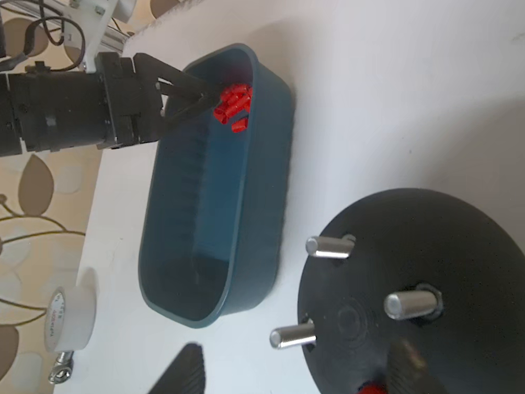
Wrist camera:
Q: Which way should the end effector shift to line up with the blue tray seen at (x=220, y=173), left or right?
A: left
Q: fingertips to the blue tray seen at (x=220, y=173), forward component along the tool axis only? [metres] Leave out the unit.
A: 0.309
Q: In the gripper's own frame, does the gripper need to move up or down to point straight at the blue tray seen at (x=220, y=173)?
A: down
